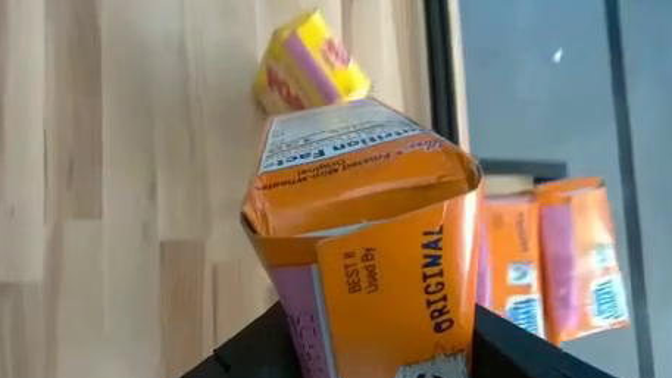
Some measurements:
Input: Of the orange cereal box @ x=587, y=309 and the yellow cereal box @ x=311, y=75, which lies nearer to the camera?
[A] the orange cereal box
[B] the yellow cereal box
Output: [A] the orange cereal box
Input: Longest visible extent of the orange cereal box @ x=587, y=309?
[A] 130 mm
[B] 242 mm
[C] 452 mm
[D] 70 mm
Output: [D] 70 mm
Input: Estimate the real-world distance between the orange cereal box @ x=587, y=309 and the yellow cereal box @ x=311, y=75.
[A] 126 mm
[B] 426 mm
[C] 232 mm
Output: [C] 232 mm
